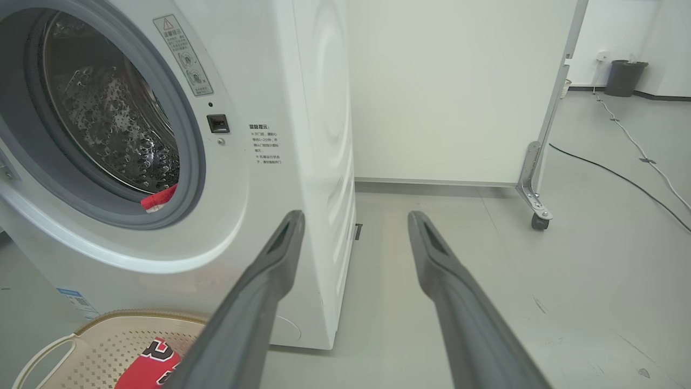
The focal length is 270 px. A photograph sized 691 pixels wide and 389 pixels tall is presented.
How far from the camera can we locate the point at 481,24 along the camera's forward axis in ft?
2.269

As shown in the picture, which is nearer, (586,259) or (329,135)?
(329,135)

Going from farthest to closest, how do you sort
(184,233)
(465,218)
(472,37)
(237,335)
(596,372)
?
1. (465,218)
2. (472,37)
3. (596,372)
4. (184,233)
5. (237,335)

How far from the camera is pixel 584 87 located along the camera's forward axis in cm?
254.0

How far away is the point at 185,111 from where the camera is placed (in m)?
0.303

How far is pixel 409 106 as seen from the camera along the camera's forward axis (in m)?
0.839

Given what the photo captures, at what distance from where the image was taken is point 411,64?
0.772 m

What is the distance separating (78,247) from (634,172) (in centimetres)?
191.7

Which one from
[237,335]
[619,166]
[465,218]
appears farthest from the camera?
[619,166]

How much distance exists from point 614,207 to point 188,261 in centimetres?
133.2

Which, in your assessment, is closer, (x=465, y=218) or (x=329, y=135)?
(x=329, y=135)

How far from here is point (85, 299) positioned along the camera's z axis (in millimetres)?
539

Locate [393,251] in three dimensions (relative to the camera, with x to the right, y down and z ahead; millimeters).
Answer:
(153, 118, 799)

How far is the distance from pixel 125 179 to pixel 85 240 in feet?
0.438

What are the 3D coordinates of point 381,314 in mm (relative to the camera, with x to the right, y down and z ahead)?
(91, 240, 619)

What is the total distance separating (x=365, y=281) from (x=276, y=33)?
594mm

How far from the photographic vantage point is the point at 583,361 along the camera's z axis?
1.619ft

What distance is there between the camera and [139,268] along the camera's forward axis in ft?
1.477

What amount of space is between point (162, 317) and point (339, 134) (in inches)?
19.14

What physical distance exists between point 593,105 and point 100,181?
308.0 centimetres

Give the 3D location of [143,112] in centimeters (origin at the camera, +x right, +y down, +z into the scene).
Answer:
(-52.3, -26.0, 68.0)

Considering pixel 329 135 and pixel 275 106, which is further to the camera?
pixel 329 135

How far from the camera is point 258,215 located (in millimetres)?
350
